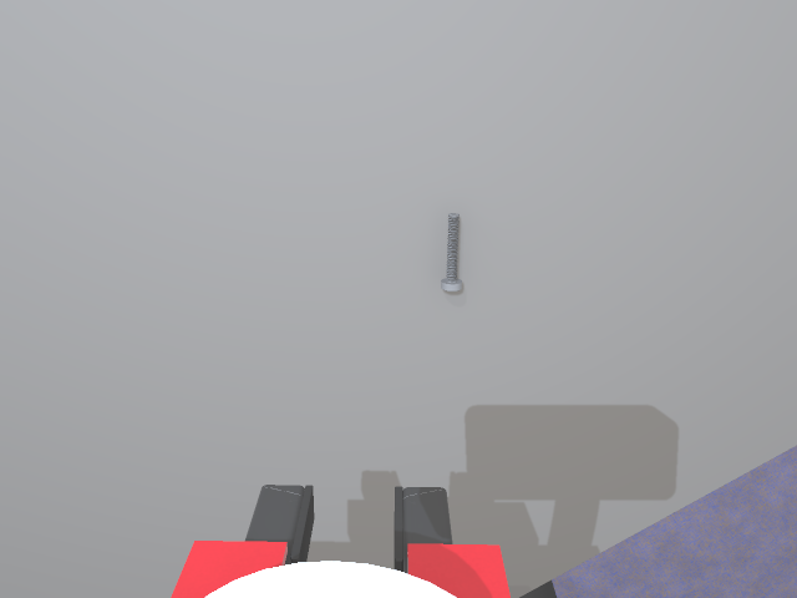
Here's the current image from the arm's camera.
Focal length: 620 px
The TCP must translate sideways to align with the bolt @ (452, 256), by four centimetres right.
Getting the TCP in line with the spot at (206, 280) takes seven centimetres left and three centimetres up.
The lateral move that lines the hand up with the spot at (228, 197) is six centimetres left.
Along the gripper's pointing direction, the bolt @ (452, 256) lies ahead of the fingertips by eleven centimetres.
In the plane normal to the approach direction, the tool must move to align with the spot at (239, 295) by six centimetres left and two centimetres up.
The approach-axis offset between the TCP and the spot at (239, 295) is twelve centimetres.
